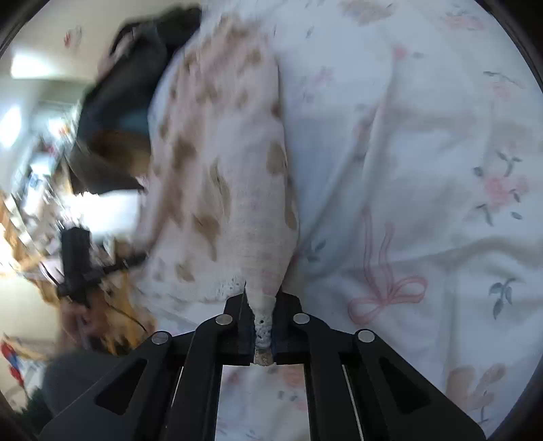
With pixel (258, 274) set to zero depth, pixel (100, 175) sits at 42.7 centimeters.
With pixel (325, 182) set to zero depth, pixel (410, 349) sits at -5.1 centimeters.
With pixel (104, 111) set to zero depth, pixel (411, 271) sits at -26.9 centimeters.
